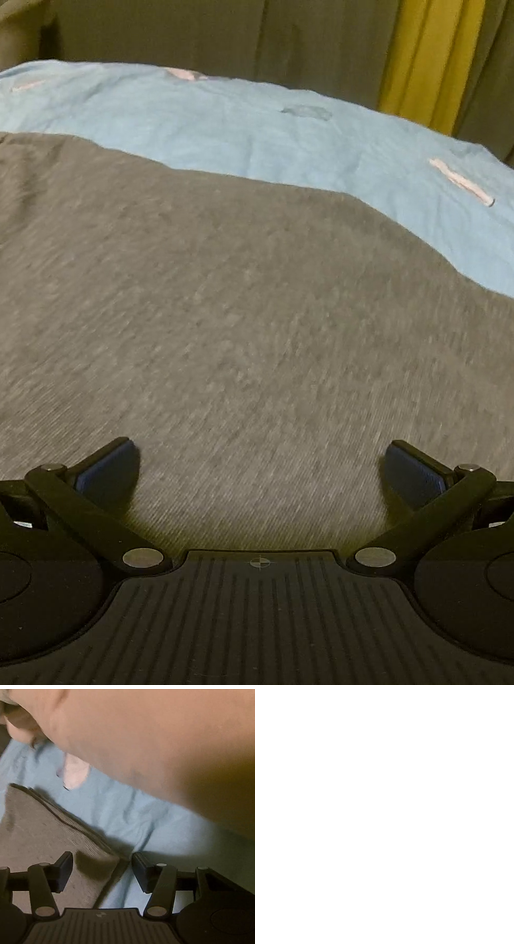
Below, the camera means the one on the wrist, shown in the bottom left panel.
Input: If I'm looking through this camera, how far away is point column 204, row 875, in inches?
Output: Roughly 3.4 in.
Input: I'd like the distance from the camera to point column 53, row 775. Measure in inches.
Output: Roughly 10.5 in.
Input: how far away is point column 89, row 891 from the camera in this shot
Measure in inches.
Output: Roughly 6.5 in.
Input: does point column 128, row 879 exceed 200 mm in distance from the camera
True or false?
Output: False.
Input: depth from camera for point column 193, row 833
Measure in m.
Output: Roughly 0.148 m.
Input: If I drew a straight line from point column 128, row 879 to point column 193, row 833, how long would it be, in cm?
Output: Roughly 6.8 cm.
